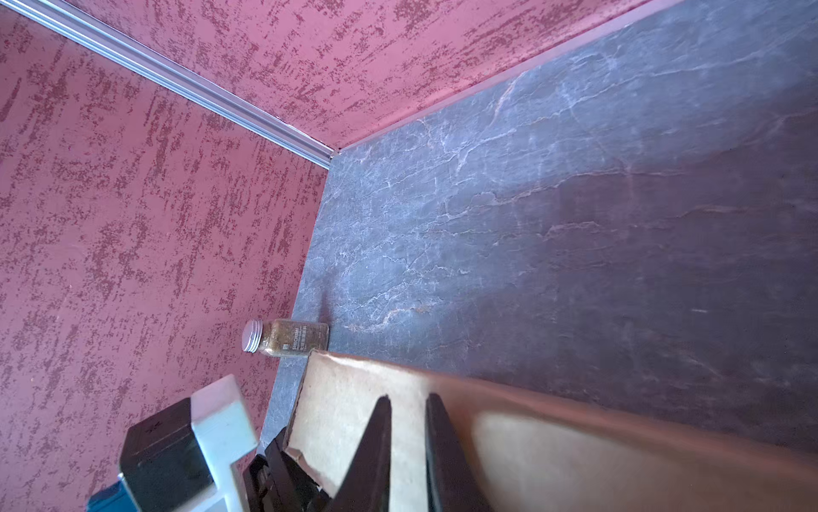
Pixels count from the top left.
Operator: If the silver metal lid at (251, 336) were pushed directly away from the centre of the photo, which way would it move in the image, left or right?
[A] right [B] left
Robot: B
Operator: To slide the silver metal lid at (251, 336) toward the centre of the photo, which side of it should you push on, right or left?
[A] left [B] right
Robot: A
